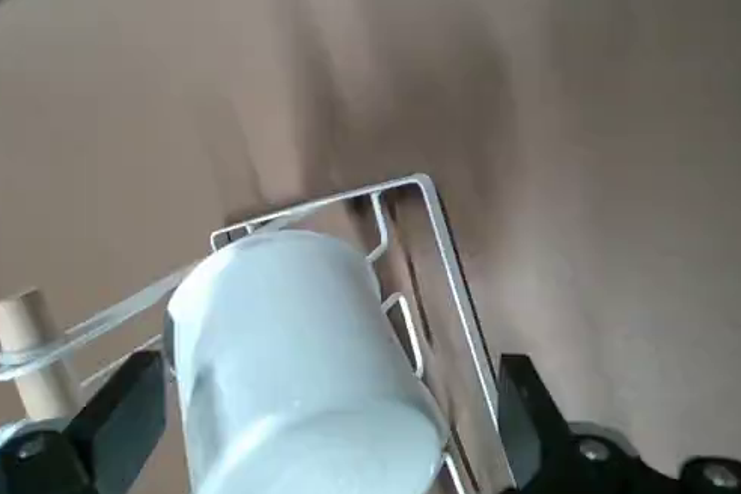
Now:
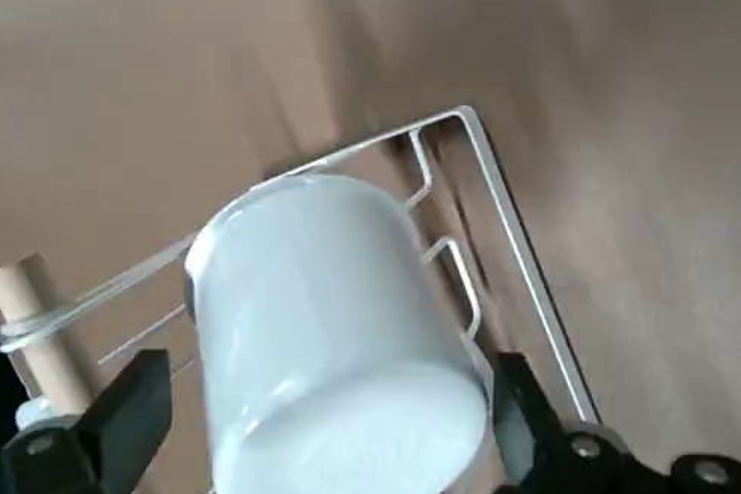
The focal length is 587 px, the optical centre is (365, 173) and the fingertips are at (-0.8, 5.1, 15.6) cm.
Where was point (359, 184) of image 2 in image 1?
[326, 241]
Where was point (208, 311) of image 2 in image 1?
[192, 353]
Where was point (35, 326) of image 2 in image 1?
[32, 356]
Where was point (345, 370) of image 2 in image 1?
[325, 407]
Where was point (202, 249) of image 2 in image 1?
[190, 294]
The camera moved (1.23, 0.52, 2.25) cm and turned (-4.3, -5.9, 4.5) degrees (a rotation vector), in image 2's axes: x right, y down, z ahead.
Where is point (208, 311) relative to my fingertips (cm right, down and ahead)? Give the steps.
Match in image 1: (192, 353)
Lens distortion: small
Corrected for the turn = (192, 353) rotated by (4.3, 5.9, -4.5) degrees = (271, 312)
Disparity in x = 271 - 208 = 63 px
Pixels from centre = 271 - 365 = -94 px
Depth = (focal length * move right - pixels from centre * move ahead) / disparity = (587 * 1.23 - (-94) * 2.25) / 63 = (722.01 - (-211.5)) / 63 = 933.51 / 63 = 14.8 cm
Right of the camera = (x - centre x) * depth / focal length = (208 - 365) * 14.8 / 587 = -4.0 cm
Down from the camera = (y - centre y) * depth / focal length = (311 - 173) * 14.8 / 587 = 3.5 cm
From the fingertips = (right, down, depth) - fingertips = (-4.0, 3.5, 14.8) - (-0.8, 5.1, 15.6) = (-3.2, -1.6, -0.8) cm
Between the fingers? maybe
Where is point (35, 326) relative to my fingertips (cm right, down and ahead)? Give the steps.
Match in image 1: (32, 356)
Lens distortion: small
Corrected for the turn = (32, 356) rotated by (4.3, 5.9, -4.5) degrees = (126, 322)
Disparity in x = 126 - 35 = 91 px
Pixels from centre = 126 - 365 = -239 px
Depth = (focal length * move right - pixels from centre * move ahead) / disparity = (587 * 1.23 - (-239) * 2.25) / 91 = (722.01 - (-537.75)) / 91 = 1259.76 / 91 = 13.8 cm
Right of the camera = (x - centre x) * depth / focal length = (35 - 365) * 13.8 / 587 = -7.8 cm
Down from the camera = (y - centre y) * depth / focal length = (326 - 173) * 13.8 / 587 = 3.6 cm
From the fingertips = (right, down, depth) - fingertips = (-7.8, 3.6, 13.8) - (-0.8, 5.1, 15.6) = (-7.0, -1.5, -1.8) cm
Between the fingers? no
